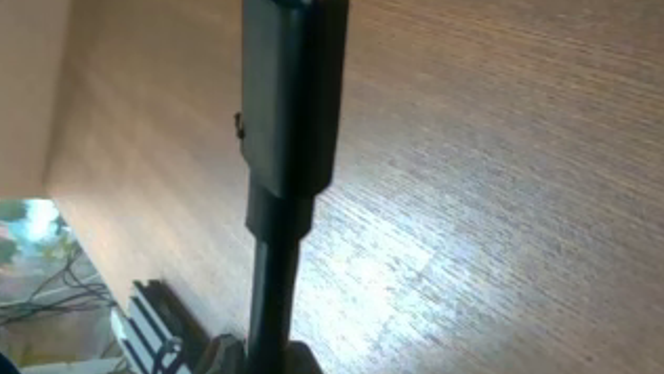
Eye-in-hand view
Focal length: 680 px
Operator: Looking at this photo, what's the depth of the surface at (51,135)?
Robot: ~31.6 inches.
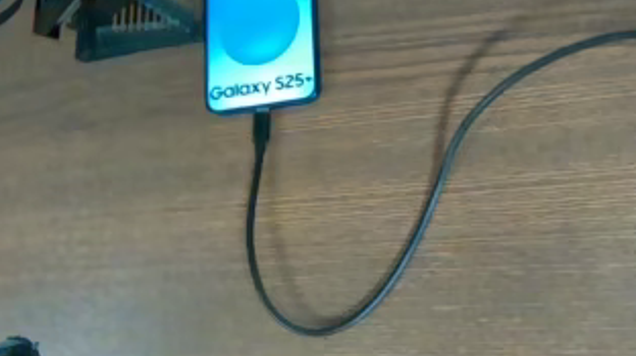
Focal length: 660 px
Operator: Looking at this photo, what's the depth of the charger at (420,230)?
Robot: ~14.6 inches.
